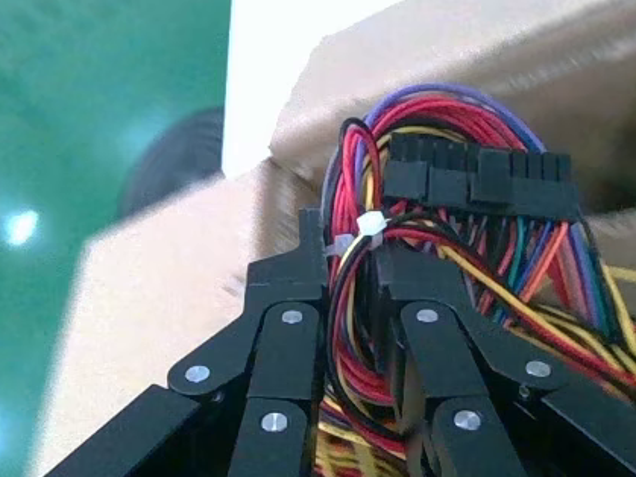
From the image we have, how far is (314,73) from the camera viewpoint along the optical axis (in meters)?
0.311

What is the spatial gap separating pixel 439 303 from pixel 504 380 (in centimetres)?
2.3

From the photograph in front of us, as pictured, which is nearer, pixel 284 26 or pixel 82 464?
pixel 82 464

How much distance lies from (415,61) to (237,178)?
9.4 cm

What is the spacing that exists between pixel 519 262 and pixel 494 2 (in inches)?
5.94

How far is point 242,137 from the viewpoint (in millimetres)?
717

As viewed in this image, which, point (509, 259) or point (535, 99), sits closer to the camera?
point (509, 259)

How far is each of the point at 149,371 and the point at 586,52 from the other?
0.213 meters

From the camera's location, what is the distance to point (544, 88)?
0.254 m

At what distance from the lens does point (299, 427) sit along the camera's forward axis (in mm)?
93

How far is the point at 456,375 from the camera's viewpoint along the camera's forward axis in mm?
104

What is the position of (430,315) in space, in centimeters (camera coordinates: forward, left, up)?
(12.2, -2.1, -1.4)

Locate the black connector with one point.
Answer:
(484, 178)

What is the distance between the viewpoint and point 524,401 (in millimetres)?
105

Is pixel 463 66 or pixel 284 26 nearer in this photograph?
pixel 463 66

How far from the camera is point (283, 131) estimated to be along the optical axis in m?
0.294

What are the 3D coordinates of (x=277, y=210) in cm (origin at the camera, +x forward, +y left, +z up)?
(29.0, 1.8, 1.2)

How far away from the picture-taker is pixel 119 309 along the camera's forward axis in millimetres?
309
